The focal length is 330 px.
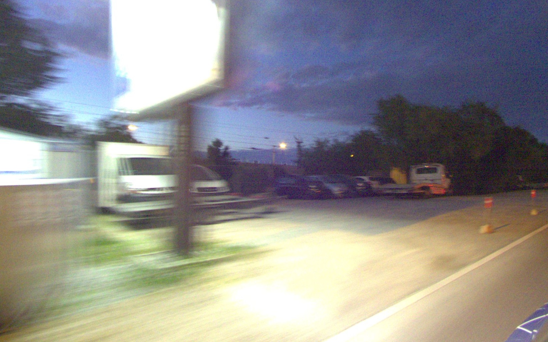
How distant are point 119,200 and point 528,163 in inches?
1546

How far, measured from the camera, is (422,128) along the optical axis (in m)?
24.3

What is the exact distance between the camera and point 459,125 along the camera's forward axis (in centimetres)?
2420

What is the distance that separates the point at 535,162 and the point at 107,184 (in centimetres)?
4269

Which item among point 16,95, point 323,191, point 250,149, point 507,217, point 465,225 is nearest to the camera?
point 465,225

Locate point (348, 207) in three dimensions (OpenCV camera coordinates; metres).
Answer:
(3.09, 1.47, 13.84)

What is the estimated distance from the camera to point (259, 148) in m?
35.2

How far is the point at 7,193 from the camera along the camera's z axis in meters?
3.09

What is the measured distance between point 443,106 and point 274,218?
23194 mm

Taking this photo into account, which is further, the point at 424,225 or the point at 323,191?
the point at 323,191

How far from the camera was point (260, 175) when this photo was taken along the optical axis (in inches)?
865

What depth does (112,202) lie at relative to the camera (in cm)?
1141

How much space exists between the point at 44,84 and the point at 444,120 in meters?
23.8

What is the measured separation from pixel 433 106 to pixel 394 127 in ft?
12.9

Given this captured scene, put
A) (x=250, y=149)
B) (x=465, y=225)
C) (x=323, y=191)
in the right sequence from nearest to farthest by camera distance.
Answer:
(x=465, y=225)
(x=323, y=191)
(x=250, y=149)

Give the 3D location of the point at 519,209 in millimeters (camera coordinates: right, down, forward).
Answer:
(9678, 1467, 13407)

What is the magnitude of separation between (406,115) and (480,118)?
834 centimetres

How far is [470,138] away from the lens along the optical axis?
24.2 metres

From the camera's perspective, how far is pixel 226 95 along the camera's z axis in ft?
16.5

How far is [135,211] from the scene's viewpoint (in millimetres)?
8789

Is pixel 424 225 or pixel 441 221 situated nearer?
pixel 424 225

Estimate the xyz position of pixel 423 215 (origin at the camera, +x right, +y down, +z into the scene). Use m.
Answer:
(5.07, 1.46, 11.46)

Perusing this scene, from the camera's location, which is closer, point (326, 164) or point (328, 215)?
point (328, 215)
